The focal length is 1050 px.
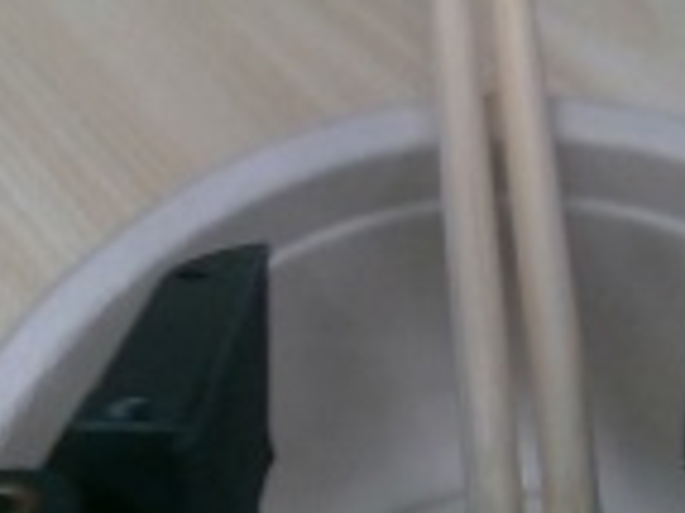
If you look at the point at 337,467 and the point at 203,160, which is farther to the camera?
the point at 203,160

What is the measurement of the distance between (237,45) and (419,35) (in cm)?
3.1

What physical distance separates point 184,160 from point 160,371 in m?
0.098

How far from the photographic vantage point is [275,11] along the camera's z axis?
0.597 feet

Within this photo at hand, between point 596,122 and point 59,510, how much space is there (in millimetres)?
79

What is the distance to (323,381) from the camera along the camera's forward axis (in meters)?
0.134

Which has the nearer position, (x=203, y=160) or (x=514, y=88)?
(x=514, y=88)

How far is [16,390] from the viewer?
0.108m

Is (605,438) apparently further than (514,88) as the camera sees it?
Yes

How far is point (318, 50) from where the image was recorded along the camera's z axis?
179mm

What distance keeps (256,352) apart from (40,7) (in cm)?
11.8

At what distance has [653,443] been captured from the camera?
0.463ft

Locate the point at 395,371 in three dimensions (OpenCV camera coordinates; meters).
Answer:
(0.007, 0.015, 0.137)

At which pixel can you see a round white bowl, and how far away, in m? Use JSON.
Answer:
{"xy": [88, 323], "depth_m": 0.111}

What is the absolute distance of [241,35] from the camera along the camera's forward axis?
18.0 centimetres

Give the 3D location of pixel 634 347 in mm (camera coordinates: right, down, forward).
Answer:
(38, 12, 134)

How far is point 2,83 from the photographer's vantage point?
178 mm

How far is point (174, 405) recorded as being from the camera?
7.2cm
